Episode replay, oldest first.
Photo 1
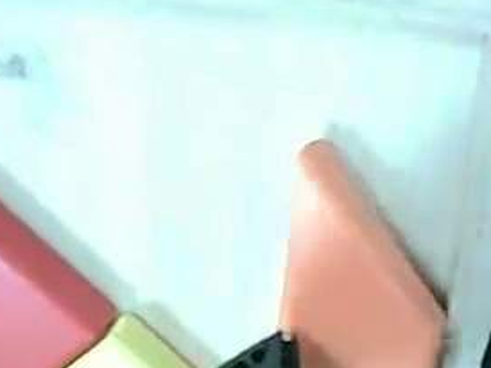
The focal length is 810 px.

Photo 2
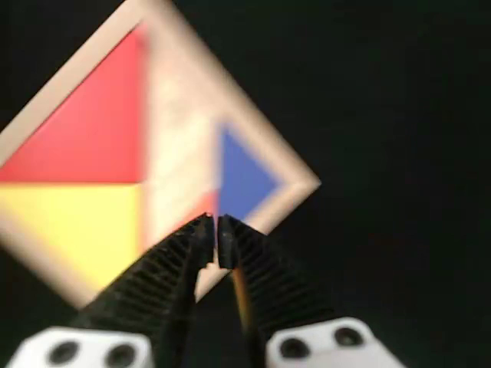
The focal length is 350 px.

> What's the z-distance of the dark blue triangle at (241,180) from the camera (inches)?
I'd say 7.0 in.
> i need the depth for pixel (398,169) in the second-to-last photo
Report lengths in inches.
The camera is 4.6 in from pixel (398,169) in the second-to-last photo.
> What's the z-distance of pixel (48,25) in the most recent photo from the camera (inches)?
6.3 in or so.
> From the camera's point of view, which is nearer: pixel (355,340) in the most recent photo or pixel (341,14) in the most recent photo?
Pixel (355,340) in the most recent photo is the nearer one.
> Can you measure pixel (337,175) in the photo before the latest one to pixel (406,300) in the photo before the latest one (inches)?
They're about 0.8 in apart.
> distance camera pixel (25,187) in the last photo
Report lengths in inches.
I'd say 6.5 in.
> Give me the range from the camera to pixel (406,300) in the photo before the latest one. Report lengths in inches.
That's 4.7 in.
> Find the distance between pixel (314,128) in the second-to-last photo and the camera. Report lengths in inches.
I'd estimate 4.6 in.
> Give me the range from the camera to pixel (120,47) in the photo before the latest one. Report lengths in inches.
It's roughly 4.6 in from the lens.
